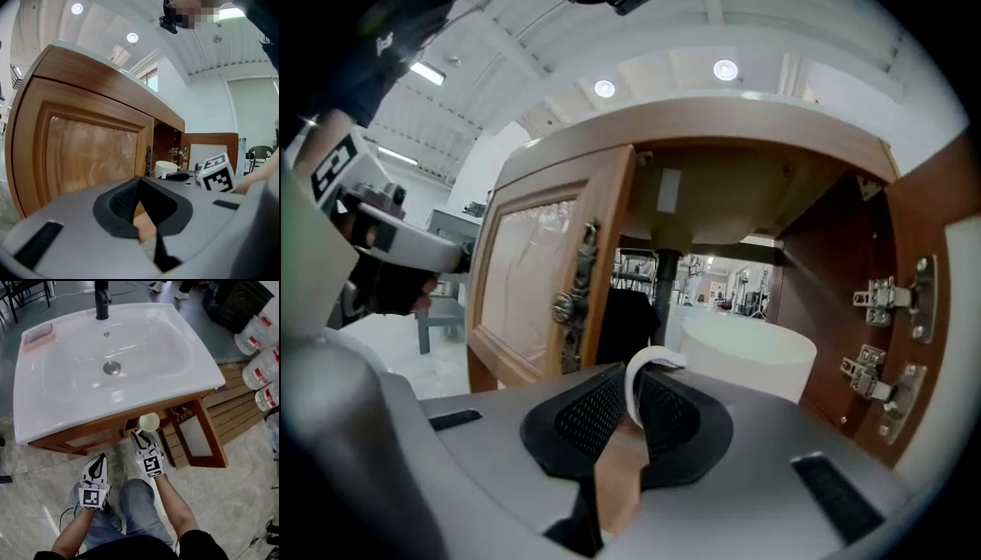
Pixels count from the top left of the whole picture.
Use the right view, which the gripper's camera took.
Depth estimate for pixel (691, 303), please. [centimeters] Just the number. 420.6
